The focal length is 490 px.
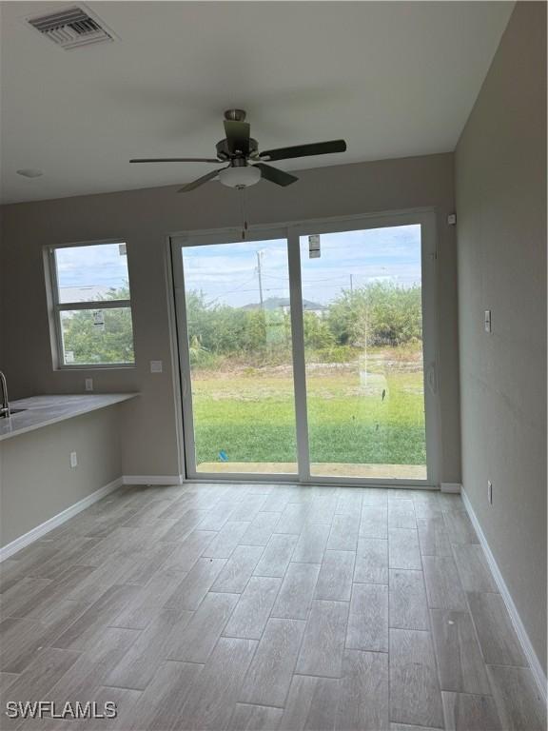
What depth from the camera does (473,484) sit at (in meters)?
3.54

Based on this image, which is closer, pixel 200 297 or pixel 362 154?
pixel 362 154

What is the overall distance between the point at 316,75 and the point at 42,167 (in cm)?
232

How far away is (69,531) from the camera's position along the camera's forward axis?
12.4 ft

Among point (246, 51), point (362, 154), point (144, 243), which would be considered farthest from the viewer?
point (144, 243)

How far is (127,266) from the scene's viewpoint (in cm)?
466

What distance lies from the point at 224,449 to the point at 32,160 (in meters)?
2.87

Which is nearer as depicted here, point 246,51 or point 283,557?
point 246,51

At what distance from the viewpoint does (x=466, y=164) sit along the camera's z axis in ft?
11.0

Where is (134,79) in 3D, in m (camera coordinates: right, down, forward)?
(-0.71, -1.46, 2.51)

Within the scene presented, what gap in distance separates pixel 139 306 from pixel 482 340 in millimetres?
3069

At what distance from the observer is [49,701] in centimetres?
206

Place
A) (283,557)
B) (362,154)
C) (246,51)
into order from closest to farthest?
(246,51) → (283,557) → (362,154)

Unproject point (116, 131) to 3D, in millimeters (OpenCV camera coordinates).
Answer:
(-1013, -1502, 3164)

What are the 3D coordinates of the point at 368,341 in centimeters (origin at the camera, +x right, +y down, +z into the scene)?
(83, -21, 429)

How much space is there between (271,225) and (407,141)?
130 centimetres

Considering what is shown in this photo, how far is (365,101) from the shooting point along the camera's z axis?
2.88 meters

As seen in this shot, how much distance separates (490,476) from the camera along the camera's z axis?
289 cm

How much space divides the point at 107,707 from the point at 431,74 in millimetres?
3343

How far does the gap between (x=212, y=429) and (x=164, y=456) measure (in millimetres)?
540

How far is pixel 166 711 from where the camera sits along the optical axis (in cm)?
196

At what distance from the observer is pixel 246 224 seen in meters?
4.12

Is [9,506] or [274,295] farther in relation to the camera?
[274,295]
